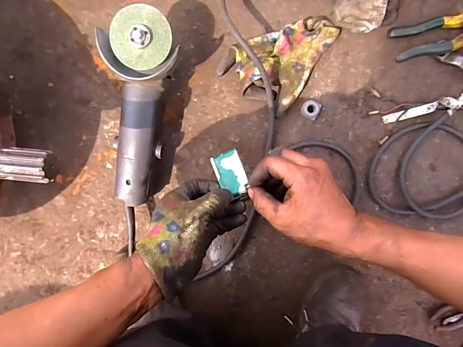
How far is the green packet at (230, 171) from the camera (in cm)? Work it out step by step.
Endpoints: (224, 152), (242, 199)
Real size ≈ 6.6 cm
Size in the image = sqrt((242 - 224)^2 + (199 - 152)^2) = 50 px
Focal length ≈ 290 px
Depth = focal length * real size / size in the image = 290 * 6.6 / 50 = 38.3 cm
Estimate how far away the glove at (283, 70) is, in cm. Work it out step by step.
Endpoints: (309, 16), (254, 99)
Real size ≈ 15.4 cm
Size in the image = sqrt((309 - 254)^2 + (99 - 16)^2) = 100 px
Depth = focal length * real size / size in the image = 290 * 15.4 / 100 = 44.7 cm
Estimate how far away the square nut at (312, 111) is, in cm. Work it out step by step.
Endpoints: (315, 100), (306, 117)
Real size ≈ 3.1 cm
Size in the image = sqrt((315 - 306)^2 + (117 - 100)^2) = 19 px
Depth = focal length * real size / size in the image = 290 * 3.1 / 19 = 47.3 cm
